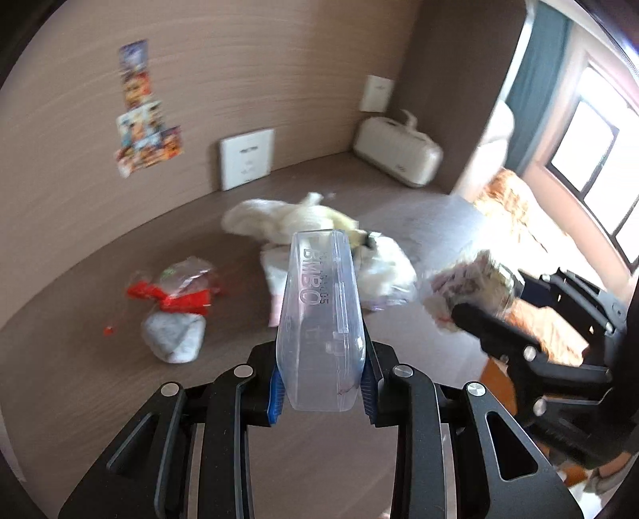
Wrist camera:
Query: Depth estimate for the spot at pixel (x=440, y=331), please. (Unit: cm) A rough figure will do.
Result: Depth: 26 centimeters.
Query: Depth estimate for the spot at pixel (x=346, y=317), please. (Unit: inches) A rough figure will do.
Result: It's 3 inches away.
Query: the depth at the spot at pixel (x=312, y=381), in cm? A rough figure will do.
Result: Estimated at 8 centimeters.
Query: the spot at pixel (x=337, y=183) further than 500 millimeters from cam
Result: nope
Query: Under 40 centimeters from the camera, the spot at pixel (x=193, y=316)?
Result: yep
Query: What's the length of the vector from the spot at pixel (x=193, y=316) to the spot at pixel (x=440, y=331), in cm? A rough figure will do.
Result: They're about 26 centimeters apart.
